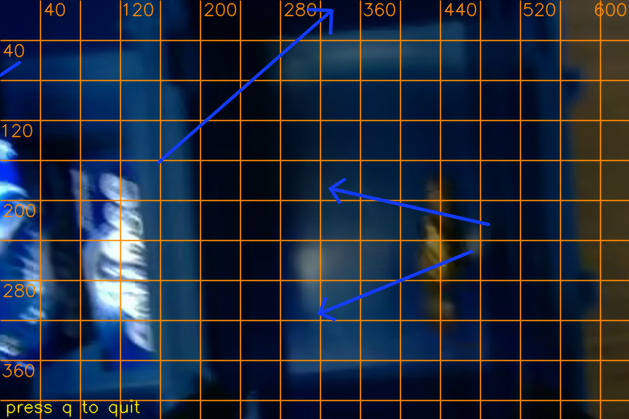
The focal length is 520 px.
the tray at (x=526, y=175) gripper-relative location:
right: 36 millimetres, up: 20 millimetres, forward: 58 millimetres
